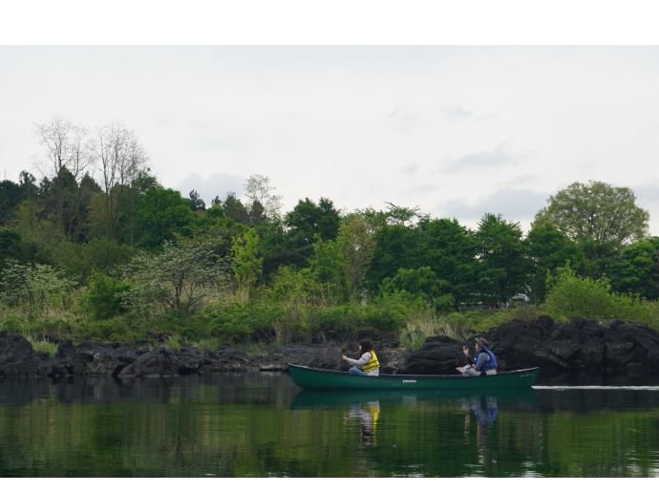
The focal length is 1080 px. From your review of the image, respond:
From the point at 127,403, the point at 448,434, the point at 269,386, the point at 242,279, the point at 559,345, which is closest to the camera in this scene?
the point at 448,434

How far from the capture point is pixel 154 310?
165 ft

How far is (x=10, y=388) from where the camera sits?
35.2 m

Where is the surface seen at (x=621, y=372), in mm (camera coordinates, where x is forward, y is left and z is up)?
(44340, -12066, -5193)

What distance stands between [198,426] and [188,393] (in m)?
9.37

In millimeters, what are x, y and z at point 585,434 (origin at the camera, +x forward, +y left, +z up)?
(22297, -5336, -3905)

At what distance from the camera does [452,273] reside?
7200 cm

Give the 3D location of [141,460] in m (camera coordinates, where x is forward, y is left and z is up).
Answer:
(18.47, 3.23, -3.69)

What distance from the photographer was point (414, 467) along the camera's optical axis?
17.5 metres

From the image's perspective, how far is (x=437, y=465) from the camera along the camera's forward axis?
17.8 m

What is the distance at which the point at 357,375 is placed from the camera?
33.8 meters

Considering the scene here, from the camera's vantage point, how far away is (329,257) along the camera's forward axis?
64.8 m

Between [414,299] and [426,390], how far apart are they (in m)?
26.4

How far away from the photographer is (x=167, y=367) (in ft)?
137

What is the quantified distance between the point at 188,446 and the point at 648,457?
8430 mm

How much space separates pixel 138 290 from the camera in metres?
49.4

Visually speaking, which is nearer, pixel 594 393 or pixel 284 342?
pixel 594 393

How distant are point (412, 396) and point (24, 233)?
4788 centimetres

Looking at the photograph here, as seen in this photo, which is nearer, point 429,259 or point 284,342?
point 284,342

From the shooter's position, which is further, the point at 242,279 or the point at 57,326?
the point at 242,279

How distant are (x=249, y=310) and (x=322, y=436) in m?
28.9

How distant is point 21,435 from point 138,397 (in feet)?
30.3

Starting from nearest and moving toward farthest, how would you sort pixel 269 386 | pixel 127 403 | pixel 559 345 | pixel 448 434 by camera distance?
pixel 448 434
pixel 127 403
pixel 269 386
pixel 559 345
